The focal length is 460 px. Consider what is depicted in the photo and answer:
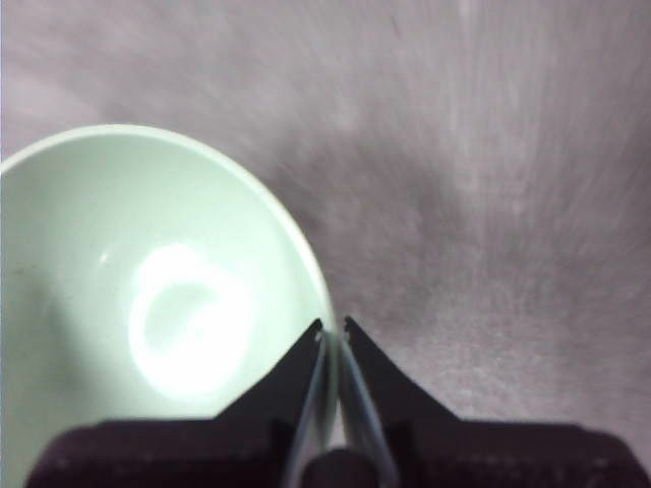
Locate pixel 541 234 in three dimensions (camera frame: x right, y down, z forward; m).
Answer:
(0.094, -0.004, 0.209)

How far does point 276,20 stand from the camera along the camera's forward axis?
0.285m

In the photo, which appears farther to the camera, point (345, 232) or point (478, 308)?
point (345, 232)

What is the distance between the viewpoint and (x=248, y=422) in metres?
0.058

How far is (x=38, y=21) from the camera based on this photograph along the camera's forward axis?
14.20 inches

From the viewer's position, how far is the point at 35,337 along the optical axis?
0.162 m

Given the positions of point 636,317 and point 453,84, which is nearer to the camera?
point 636,317

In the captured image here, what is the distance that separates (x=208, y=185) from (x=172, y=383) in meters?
0.078

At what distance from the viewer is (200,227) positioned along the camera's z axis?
170 mm

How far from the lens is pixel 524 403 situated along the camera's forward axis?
7.71 inches

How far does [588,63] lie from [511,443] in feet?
0.725

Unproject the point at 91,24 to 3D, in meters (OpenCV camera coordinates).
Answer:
(-0.179, -0.161, 0.339)

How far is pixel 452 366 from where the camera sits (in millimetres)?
208

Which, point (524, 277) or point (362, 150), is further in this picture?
point (362, 150)

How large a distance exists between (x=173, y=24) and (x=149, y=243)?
0.206 m

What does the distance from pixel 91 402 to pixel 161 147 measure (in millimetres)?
98

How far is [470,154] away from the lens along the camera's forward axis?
22.7 centimetres

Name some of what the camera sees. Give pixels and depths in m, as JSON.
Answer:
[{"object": "green bowl", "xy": [153, 304], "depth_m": 0.178}]
